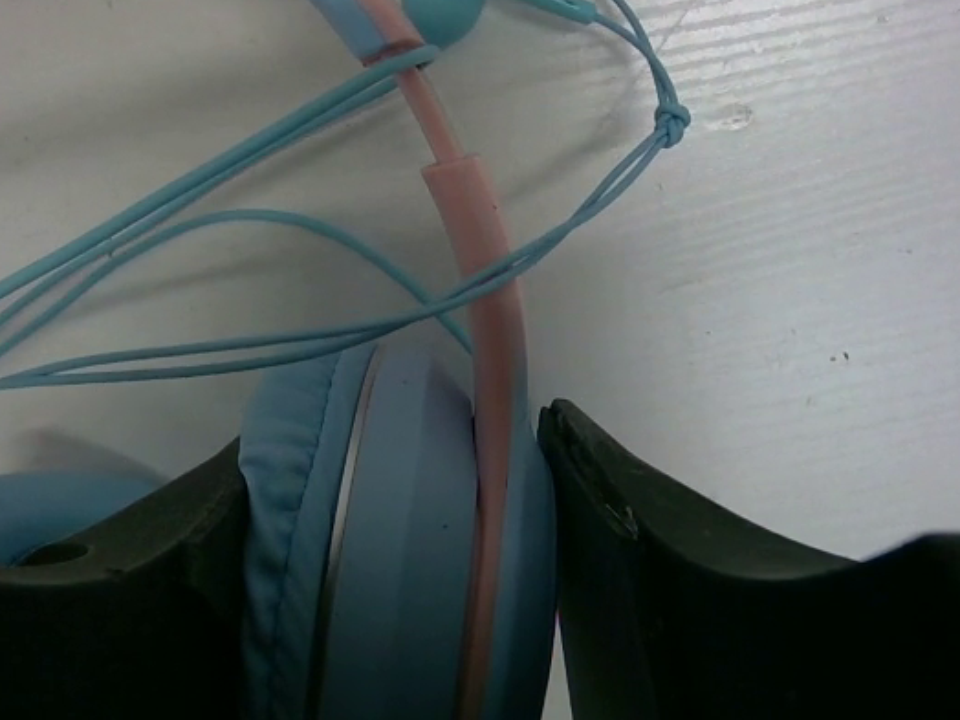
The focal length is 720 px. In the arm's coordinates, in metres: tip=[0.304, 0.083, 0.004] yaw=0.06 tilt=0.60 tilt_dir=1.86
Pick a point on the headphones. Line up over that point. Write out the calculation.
Headphones: pixel (402, 559)
Where the gripper would land: (418, 416)
Error right in the image ≈ 0.007 m, after correcting for the viewing angle (in raw pixels, the point is left of the landing spot)
Error up in the image ≈ 0.005 m, after correcting for the viewing angle (in raw pixels, the point is below the landing spot)
Image right, in the arm's axes = (cos(yaw), sin(yaw)) = (cos(0.06), sin(0.06)) = (0.998, 0.060)
Image up, in the arm's axes = (-sin(yaw), cos(yaw)) = (-0.060, 0.998)
Move = error right × image right + error up × image up = 0.007 × (0.998, 0.060) + 0.005 × (-0.060, 0.998) = (0.007, 0.005) m
Target = tip + move = (0.304, 0.083) + (0.007, 0.005) = (0.311, 0.088) m
Length of the move = √(0.007² + 0.005²) = 0.009 m
Lined up to begin with (within 0.02 m)? 0.009 < 0.02, so yes
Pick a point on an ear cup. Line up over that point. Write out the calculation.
Ear cup: pixel (299, 418)
Where the gripper would land: (418, 416)
Error right in the image ≈ -0.011 m
Error up in the image ≈ 0.018 m
Image right, in the arm's axes = (cos(yaw), sin(yaw)) = (cos(0.06), sin(0.06)) = (0.998, 0.060)
Image up, in the arm's axes = (-sin(yaw), cos(yaw)) = (-0.060, 0.998)
Move = error right × image right + error up × image up = -0.011 × (0.998, 0.060) + 0.018 × (-0.060, 0.998) = (-0.012, 0.017) m
Target = tip + move = (0.304, 0.083) + (-0.012, 0.017) = (0.292, 0.100) m
Length of the move = √((-0.012)² + 0.017²) = 0.021 m
Lined up to begin with (within 0.02 m)? 0.021 ≥ 0.02, so no
